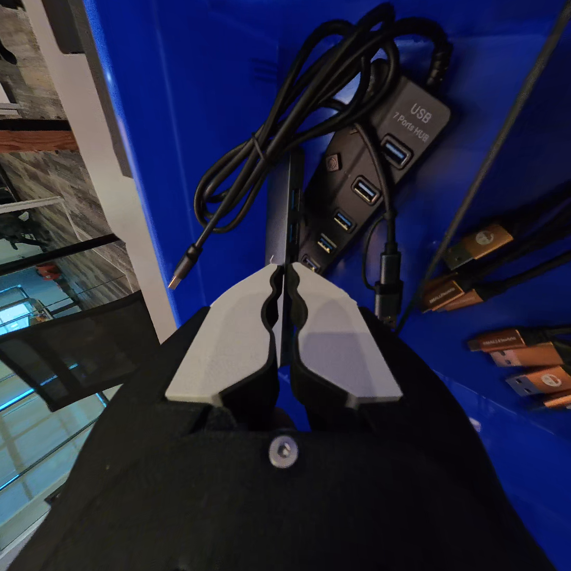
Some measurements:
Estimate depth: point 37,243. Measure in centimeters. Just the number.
492.8
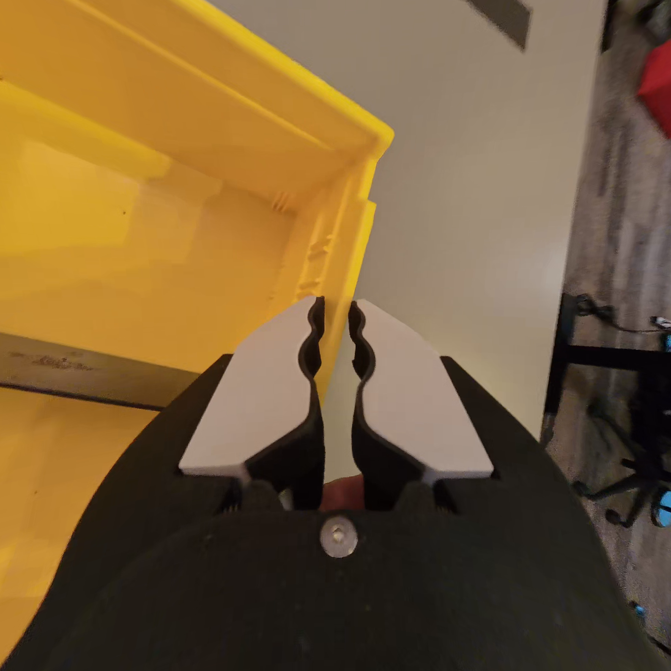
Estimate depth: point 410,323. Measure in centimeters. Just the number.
26.5
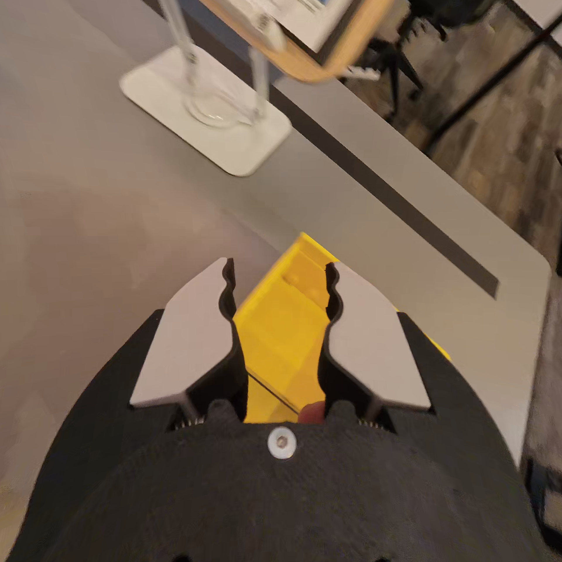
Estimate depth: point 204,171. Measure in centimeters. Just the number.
35.3
